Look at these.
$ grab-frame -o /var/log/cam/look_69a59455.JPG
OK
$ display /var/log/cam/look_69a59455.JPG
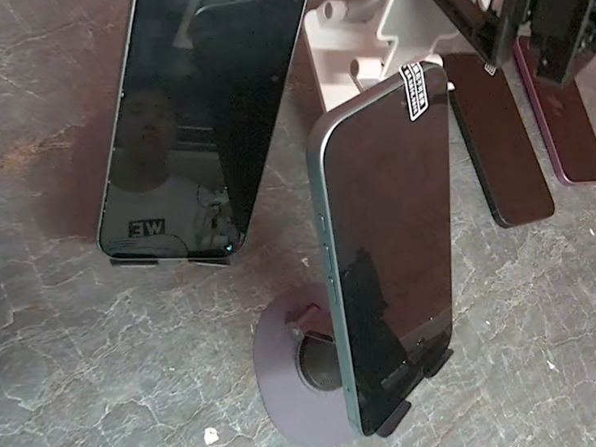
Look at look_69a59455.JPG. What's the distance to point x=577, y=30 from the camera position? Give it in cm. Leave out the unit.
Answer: 19.9
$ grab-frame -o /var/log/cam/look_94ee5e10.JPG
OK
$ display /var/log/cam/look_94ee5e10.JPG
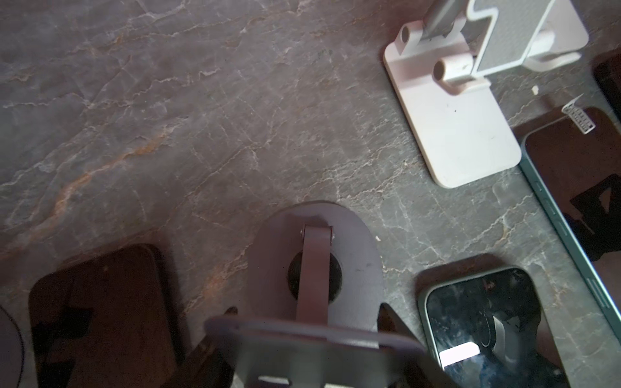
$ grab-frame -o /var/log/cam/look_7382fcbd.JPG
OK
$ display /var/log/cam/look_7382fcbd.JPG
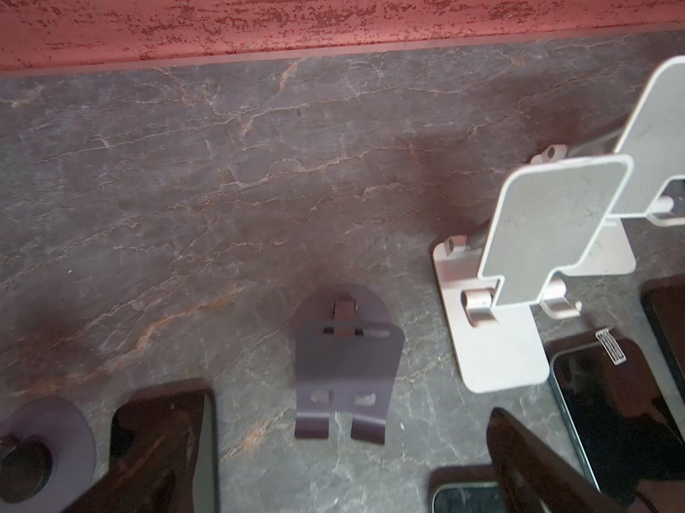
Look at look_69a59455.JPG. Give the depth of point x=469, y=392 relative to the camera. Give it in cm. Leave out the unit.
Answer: 36.2
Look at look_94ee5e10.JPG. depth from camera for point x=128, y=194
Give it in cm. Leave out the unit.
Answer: 14.5
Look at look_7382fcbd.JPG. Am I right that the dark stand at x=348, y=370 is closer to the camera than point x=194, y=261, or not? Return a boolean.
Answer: True
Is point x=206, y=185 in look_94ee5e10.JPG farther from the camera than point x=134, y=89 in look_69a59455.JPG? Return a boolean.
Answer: False
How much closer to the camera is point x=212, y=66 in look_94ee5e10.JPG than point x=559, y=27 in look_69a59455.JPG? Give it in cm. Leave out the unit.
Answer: 3.8
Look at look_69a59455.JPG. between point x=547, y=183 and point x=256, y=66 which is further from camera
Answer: point x=547, y=183
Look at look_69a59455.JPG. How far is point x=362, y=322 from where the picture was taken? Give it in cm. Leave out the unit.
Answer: 21.9
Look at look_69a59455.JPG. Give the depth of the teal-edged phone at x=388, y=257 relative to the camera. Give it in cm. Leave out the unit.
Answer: 21.7
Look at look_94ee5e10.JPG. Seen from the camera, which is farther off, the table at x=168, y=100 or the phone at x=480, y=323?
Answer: table
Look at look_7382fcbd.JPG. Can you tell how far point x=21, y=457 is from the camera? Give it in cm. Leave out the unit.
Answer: 20.4
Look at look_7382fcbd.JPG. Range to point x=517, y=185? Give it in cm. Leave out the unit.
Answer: 14.4
